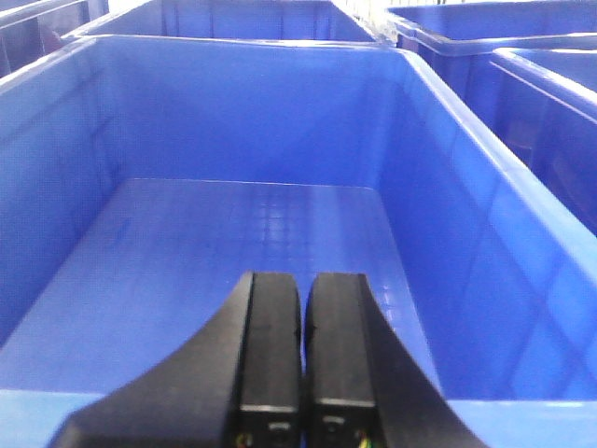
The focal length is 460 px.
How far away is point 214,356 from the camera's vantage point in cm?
8.1

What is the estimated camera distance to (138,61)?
1.534 ft

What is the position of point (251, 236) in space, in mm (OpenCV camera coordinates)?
(-35, 33, 446)

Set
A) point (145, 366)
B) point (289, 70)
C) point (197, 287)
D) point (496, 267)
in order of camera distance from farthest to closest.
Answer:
point (289, 70)
point (197, 287)
point (145, 366)
point (496, 267)

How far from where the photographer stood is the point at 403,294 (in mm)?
383

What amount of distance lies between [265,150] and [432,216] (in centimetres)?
21.7

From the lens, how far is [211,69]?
469mm

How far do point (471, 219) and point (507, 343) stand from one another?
76 mm

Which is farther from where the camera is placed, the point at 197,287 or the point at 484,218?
the point at 197,287

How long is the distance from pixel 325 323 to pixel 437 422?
0.030 m

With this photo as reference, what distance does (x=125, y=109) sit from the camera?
0.489 m

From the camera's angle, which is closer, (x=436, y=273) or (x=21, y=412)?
(x=21, y=412)

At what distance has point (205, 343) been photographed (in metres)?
0.085

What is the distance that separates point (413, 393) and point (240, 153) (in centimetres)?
44.5

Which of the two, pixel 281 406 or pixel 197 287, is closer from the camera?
pixel 281 406

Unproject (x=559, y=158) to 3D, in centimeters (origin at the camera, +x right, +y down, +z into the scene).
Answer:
(23.8, -3.9, 40.7)

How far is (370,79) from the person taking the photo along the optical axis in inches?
18.91

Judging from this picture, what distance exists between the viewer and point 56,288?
0.374 metres

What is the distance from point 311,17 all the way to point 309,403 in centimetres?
90.9

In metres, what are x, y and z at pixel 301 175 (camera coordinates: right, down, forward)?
(0.016, -0.032, 0.521)

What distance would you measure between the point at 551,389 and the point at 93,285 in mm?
330

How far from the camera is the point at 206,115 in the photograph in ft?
1.586

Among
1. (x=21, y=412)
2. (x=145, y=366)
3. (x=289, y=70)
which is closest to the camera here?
(x=21, y=412)
